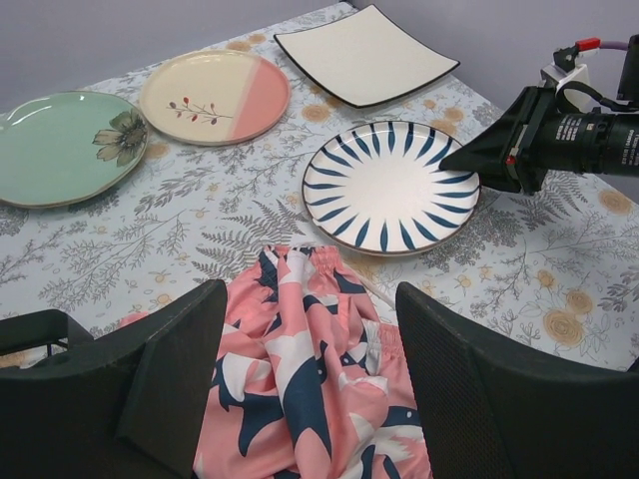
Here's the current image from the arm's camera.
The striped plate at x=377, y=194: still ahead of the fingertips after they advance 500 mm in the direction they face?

No.

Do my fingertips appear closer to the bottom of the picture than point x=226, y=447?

No.

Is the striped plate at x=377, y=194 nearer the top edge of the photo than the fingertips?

Yes.

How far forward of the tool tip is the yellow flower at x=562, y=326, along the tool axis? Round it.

About 11 cm.

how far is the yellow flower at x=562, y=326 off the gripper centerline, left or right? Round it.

26 cm to the right.

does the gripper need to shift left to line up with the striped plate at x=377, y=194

No.

